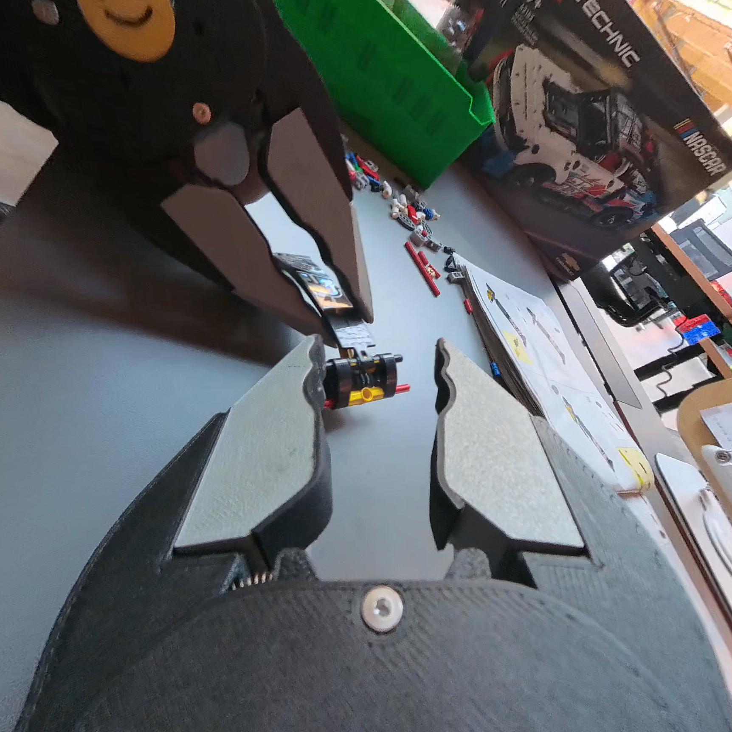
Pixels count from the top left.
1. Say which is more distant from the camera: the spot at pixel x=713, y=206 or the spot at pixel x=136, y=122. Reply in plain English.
My answer is the spot at pixel x=713, y=206.
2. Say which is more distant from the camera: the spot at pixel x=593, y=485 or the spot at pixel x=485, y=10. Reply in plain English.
My answer is the spot at pixel x=485, y=10.
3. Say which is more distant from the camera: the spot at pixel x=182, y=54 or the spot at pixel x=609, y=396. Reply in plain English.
My answer is the spot at pixel x=609, y=396.
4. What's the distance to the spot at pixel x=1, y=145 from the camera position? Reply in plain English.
Maybe 36.1 in.
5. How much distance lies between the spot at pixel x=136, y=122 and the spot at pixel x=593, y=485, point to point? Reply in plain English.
I get 6.9 in.
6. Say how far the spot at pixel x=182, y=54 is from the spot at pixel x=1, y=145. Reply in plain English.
My estimate is 49.1 in.
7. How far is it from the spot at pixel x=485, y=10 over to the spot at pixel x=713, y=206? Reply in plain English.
Approximately 154.8 in.
